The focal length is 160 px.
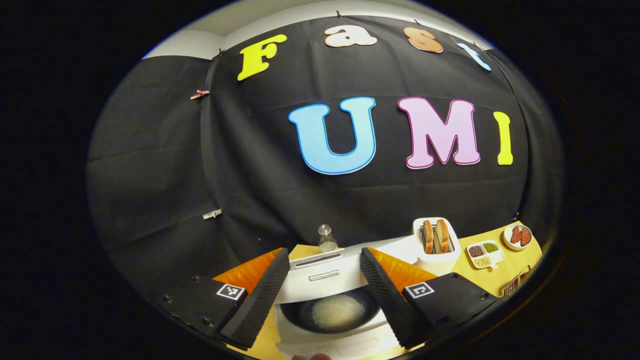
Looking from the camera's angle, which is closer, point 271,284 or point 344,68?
point 271,284

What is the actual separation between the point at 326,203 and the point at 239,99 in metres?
0.67

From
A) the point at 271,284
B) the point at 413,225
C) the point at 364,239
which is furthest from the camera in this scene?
the point at 364,239

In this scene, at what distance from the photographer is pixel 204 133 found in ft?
2.09

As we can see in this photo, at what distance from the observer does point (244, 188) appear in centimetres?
69.0

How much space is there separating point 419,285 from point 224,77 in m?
1.05

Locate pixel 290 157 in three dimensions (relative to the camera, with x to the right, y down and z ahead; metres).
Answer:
(-0.116, -0.114, 0.602)

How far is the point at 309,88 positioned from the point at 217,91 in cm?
54.4

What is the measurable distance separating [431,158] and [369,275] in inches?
21.48

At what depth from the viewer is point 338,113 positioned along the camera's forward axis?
515 millimetres

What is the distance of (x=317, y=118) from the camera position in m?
0.54

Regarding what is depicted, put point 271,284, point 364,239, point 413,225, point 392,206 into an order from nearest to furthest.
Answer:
point 271,284 → point 413,225 → point 392,206 → point 364,239

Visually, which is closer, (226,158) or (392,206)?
(392,206)

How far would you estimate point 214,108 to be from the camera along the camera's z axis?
61.8cm

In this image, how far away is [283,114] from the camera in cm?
56.0

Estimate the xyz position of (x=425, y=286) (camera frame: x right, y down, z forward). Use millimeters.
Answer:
(64, 71, 62)

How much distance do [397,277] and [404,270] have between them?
1.3cm

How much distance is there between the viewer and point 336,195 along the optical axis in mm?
593

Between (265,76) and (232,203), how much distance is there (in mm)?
708

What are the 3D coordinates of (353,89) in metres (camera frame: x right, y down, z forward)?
(0.117, -0.386, 0.477)

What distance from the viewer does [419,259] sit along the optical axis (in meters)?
0.28

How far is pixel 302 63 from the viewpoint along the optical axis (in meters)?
0.48

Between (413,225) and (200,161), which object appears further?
(200,161)
